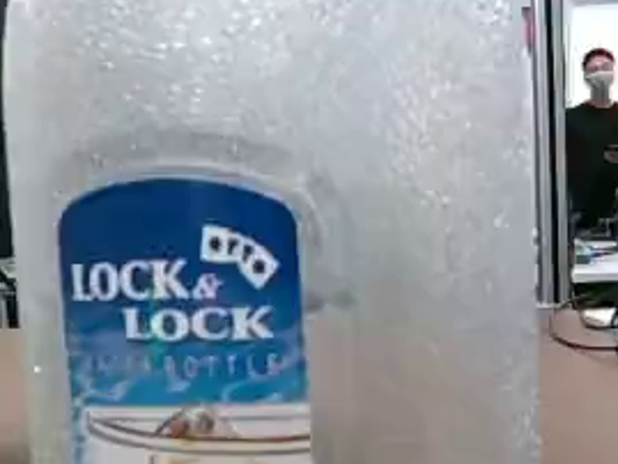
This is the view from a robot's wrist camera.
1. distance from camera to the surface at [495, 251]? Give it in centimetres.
The surface at [495, 251] sits about 13.4 centimetres away.
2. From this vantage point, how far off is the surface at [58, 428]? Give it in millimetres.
The depth is 132 millimetres.
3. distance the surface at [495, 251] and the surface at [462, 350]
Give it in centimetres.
Best guess: 1.6 centimetres.
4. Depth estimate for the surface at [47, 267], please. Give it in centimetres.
It's 13.1 centimetres away.
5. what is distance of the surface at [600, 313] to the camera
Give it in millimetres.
Estimated at 1267 millimetres.
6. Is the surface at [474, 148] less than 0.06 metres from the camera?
No.
